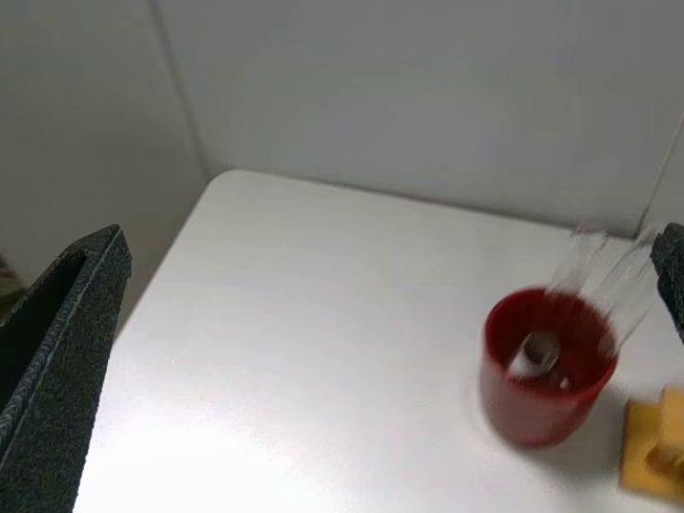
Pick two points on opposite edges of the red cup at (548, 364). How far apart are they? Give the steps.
True span ≈ 10.3 cm
Edges: (542, 446), (554, 294)
Apparent span = sqrt((554 - 542)^2 + (446 - 294)^2) = 152 px
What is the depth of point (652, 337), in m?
0.529
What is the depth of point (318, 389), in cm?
52.1
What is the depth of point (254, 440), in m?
0.497
